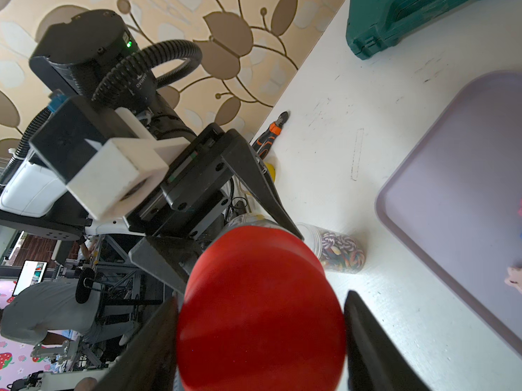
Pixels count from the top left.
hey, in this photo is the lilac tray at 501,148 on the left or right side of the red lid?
right
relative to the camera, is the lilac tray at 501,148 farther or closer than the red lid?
farther
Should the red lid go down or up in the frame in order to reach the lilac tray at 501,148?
up
